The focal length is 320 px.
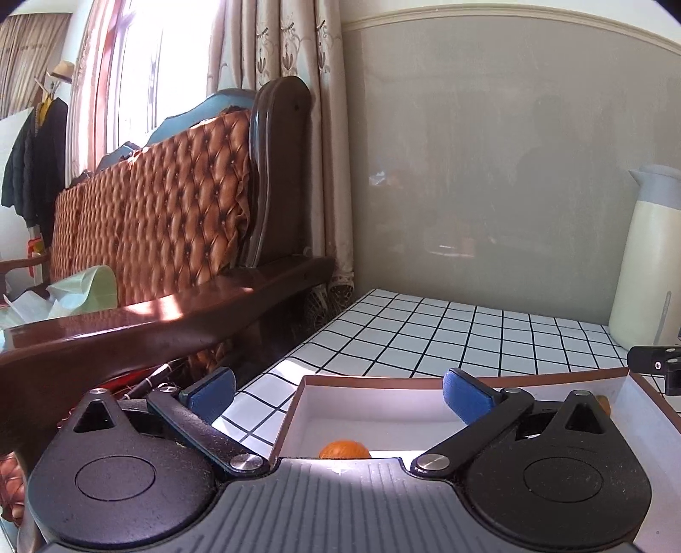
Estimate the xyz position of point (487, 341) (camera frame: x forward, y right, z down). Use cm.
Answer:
(39.6, 19.8, 6.4)

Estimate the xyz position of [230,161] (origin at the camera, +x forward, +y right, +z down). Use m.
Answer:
(0.483, -0.187, -0.226)

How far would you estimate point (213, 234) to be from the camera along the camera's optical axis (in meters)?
0.49

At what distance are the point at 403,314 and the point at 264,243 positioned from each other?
245mm

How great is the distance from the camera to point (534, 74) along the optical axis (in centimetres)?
36.9

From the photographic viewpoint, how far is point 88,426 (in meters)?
0.06

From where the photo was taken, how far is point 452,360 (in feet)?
1.17

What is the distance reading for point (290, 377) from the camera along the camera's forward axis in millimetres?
330

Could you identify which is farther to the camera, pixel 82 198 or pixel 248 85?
pixel 82 198

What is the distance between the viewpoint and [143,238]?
61.2 cm

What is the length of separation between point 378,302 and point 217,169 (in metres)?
0.36

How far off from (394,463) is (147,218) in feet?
2.42

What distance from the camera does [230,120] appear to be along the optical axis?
486mm

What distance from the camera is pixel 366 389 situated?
0.823 ft

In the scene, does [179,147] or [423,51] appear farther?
[179,147]

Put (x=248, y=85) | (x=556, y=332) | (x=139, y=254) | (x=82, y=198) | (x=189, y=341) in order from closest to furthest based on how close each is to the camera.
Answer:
(x=189, y=341)
(x=556, y=332)
(x=248, y=85)
(x=139, y=254)
(x=82, y=198)

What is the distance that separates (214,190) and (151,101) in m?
0.99
